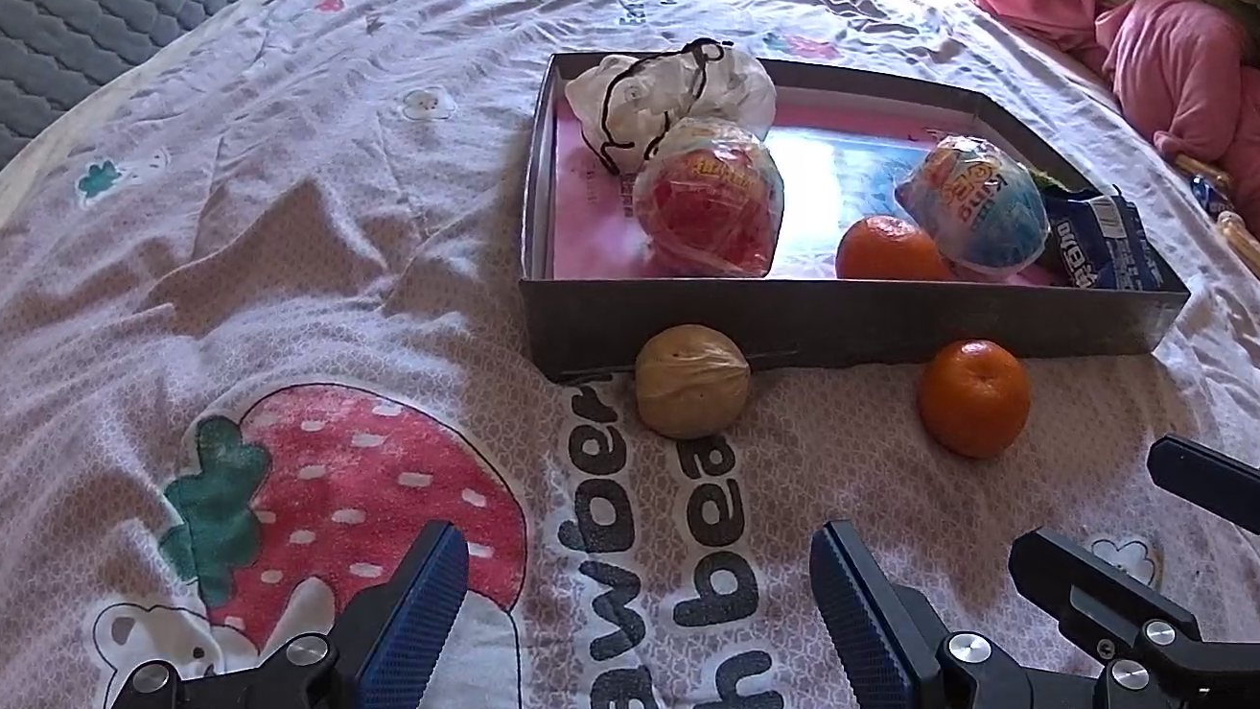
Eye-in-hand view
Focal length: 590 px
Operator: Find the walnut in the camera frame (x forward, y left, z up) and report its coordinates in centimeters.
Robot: [16.0, -1.2, -0.2]
